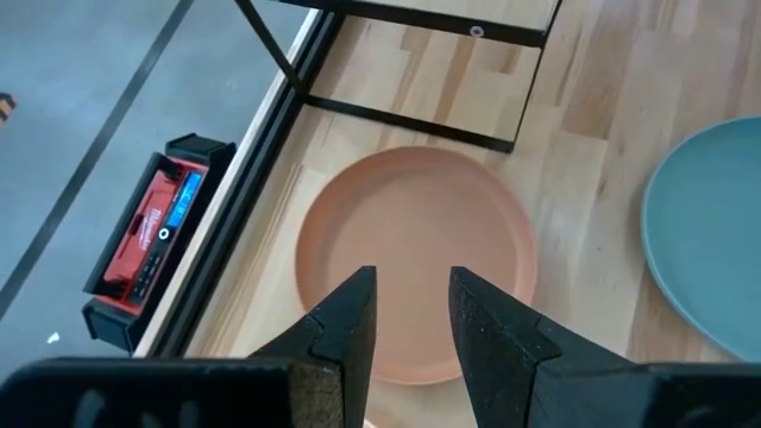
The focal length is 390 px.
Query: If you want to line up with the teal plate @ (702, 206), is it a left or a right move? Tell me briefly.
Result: Right, that's it.
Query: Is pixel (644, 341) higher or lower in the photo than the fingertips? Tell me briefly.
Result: In the photo, pixel (644, 341) appears lower than the fingertips.
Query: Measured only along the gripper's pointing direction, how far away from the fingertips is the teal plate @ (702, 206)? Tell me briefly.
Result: About 177 millimetres.
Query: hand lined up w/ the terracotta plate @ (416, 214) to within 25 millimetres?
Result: nope
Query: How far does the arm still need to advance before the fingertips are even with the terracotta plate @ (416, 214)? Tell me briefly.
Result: Still 209 millimetres.
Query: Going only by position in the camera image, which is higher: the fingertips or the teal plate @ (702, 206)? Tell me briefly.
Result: In the camera image, the teal plate @ (702, 206) appears higher than the fingertips.
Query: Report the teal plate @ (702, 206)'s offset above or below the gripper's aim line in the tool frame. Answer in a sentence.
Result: In the gripper's own frame, the vertical correction needed to align with the teal plate @ (702, 206) is 35 millimetres down.
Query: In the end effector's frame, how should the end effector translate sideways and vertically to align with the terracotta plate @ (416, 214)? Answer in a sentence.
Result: Go 18 millimetres to the right and 53 millimetres down.
